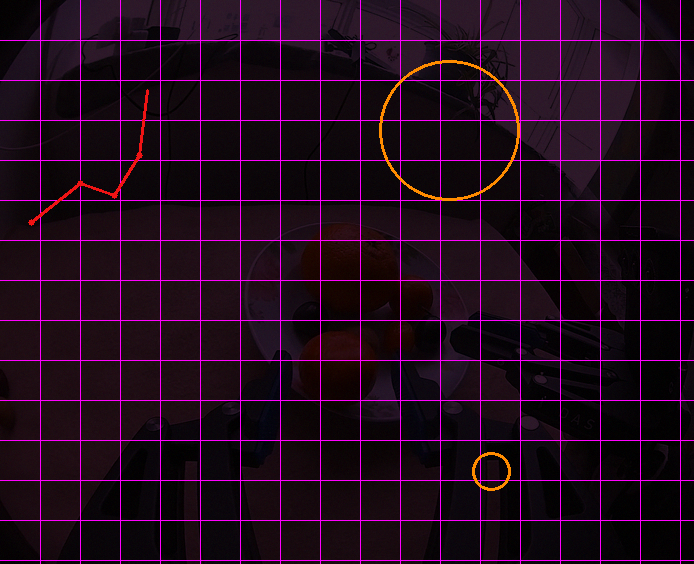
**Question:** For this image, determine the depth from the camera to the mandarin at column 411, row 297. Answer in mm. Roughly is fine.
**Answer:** 200 mm

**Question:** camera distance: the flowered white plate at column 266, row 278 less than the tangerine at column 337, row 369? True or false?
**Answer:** False

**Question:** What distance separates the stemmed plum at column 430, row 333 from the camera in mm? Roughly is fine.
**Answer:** 182 mm

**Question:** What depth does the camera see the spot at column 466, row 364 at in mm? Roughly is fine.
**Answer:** 171 mm

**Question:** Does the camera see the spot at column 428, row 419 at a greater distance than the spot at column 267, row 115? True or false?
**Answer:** False

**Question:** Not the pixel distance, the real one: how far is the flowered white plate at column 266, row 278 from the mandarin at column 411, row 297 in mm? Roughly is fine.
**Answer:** 110 mm

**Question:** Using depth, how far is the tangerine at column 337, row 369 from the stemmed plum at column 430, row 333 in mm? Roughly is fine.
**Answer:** 98 mm

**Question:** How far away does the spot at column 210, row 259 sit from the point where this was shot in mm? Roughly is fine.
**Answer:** 214 mm

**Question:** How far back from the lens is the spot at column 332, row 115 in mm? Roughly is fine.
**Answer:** 346 mm

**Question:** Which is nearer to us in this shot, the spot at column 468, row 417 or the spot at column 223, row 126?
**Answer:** The spot at column 468, row 417

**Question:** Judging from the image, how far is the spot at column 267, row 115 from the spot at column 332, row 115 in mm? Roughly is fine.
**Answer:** 98 mm

